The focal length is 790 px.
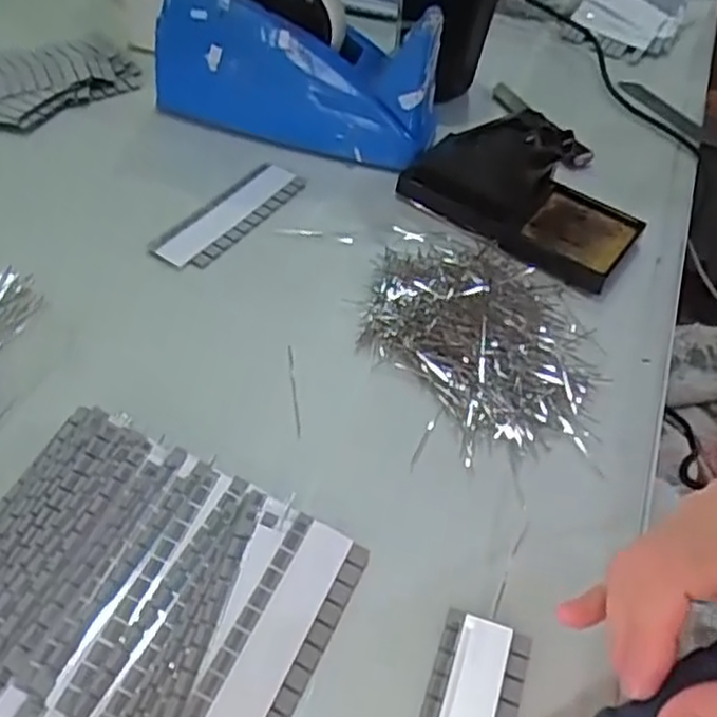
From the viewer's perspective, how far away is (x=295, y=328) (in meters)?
0.471

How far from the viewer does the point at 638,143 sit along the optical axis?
0.630 meters

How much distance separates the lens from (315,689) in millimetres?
344

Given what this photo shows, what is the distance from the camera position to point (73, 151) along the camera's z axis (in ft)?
1.826

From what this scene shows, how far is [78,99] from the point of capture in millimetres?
592

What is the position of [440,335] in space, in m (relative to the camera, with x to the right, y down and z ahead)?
(0.049, -0.014, 0.479)

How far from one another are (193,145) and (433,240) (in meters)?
0.198

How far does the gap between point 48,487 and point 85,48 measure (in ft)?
1.339

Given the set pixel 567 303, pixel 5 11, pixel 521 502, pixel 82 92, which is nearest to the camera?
pixel 521 502

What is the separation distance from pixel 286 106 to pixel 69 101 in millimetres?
168

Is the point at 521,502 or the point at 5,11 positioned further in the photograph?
the point at 5,11

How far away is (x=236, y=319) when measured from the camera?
1.549ft

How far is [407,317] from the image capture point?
1.599ft

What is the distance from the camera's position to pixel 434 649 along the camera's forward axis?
0.364 meters

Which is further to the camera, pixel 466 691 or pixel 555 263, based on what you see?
pixel 555 263

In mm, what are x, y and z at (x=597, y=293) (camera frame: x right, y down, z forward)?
(158, -44, 533)

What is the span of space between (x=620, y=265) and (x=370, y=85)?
0.214 meters

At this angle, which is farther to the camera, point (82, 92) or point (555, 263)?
point (82, 92)

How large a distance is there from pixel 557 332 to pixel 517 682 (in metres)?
0.221

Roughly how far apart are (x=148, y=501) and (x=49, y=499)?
45 mm

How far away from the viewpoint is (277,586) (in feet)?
1.202

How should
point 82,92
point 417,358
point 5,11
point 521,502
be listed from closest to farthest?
point 521,502
point 417,358
point 82,92
point 5,11

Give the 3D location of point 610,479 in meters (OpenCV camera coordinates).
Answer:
(0.134, 0.064, 0.433)
